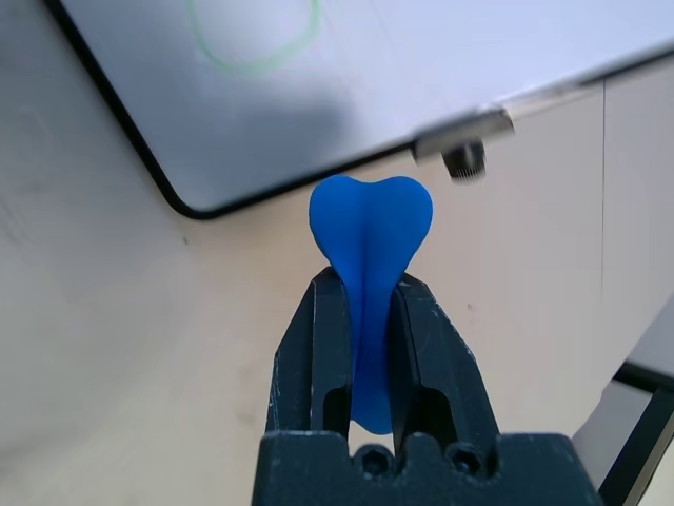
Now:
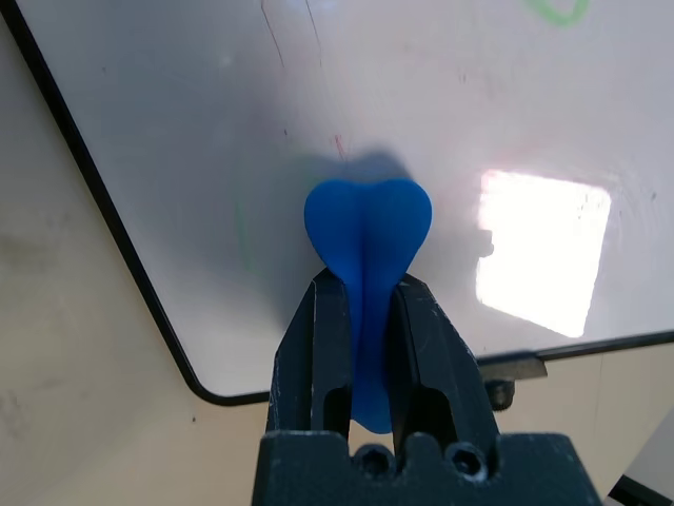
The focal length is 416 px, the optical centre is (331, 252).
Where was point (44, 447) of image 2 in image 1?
[25, 260]
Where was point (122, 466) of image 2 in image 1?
[110, 285]
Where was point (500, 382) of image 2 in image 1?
[467, 141]
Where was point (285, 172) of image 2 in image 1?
out of view
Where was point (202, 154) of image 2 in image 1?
out of view
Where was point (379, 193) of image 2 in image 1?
moved
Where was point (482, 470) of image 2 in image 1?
on the gripper
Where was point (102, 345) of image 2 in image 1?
[62, 157]
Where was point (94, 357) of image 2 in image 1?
[55, 170]
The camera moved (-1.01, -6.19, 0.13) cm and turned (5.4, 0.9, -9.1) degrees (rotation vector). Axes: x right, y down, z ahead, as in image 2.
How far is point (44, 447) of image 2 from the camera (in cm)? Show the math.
Match in image 1: (25, 260)
Lens distortion: small
Corrected for the turn = (25, 260) rotated by (-5.4, -0.9, 9.1) degrees = (14, 250)
Parallax in y = 250 − 447 = -197 px
Pixels from centre = 250 − 252 = -2 px
Depth = (focal length × move down − pixels from centre × move ahead) / parallax = (416 × (-6.19) − (-2) × 0.13) / (-197) = (-2575.04 − (-0.26)) / (-197) = -2574.78 / (-197) = 13.1 cm
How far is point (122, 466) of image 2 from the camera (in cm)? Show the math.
Match in image 1: (110, 285)
Lens distortion: small
Corrected for the turn = (110, 285) rotated by (-5.4, -0.9, 9.1) degrees = (94, 288)
Parallax in y = 288 − 466 = -178 px
Pixels from centre = 288 − 252 = 36 px
Depth = (focal length × move down − pixels from centre × move ahead) / parallax = (416 × (-6.19) − 36 × 0.13) / (-178) = (-2575.04 − 4.68) / (-178) = -2579.72 / (-178) = 14.5 cm
